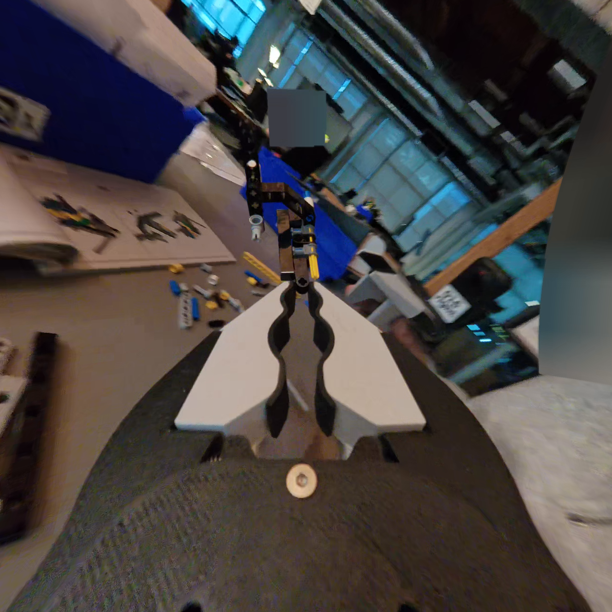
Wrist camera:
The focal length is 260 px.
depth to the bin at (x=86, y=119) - 21.1 centimetres.
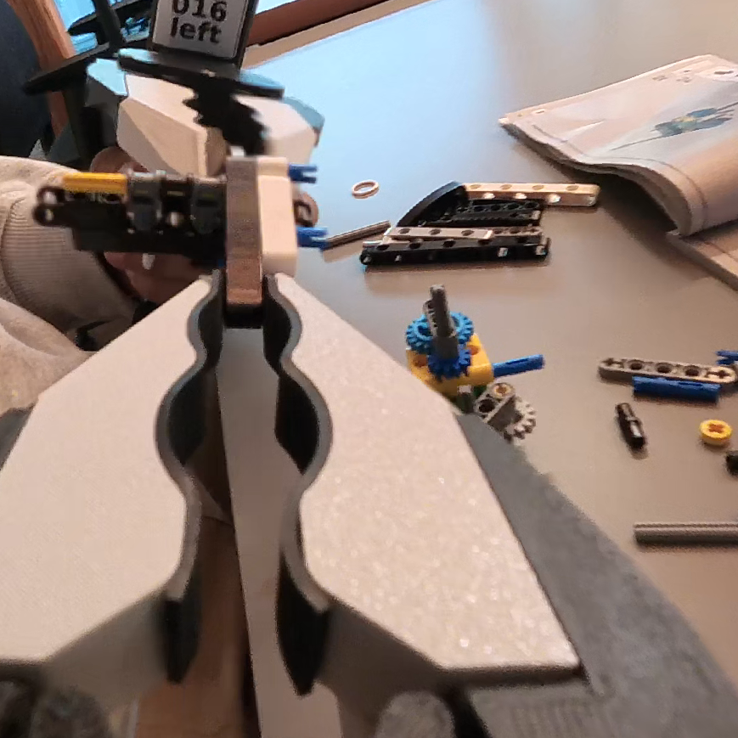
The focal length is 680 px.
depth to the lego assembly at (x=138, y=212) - 14.8 centimetres.
